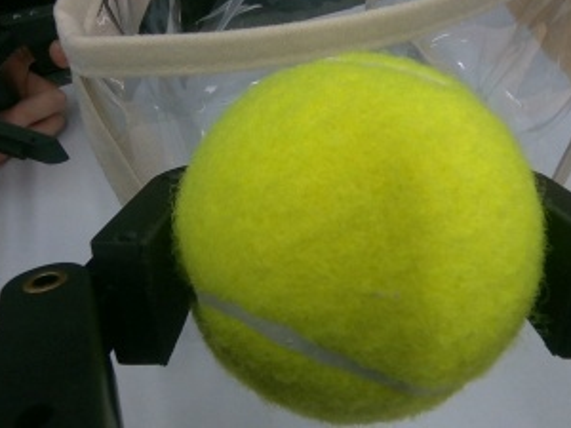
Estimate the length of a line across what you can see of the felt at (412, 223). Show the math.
Real size ≈ 6.3 cm
Edge pixels: (194, 289), (535, 186)
Size in pixels = √((535 - 194)² + (289 - 186)²) = 356 px
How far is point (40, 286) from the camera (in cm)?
7.1
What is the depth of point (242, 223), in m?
0.066
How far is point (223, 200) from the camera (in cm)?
6.8
